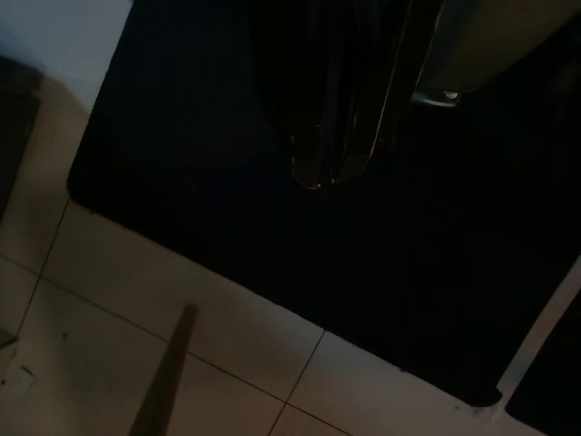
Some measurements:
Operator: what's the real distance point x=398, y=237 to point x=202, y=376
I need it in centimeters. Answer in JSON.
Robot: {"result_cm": 49.0}
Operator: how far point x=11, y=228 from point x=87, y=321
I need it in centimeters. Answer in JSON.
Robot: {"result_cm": 25.7}
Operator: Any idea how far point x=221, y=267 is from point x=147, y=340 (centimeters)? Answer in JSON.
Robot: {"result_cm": 23.4}
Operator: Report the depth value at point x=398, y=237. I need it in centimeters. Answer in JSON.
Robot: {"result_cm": 66.8}
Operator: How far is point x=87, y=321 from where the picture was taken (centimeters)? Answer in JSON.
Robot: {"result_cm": 77.0}
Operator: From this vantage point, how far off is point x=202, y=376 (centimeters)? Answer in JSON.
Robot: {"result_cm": 75.2}
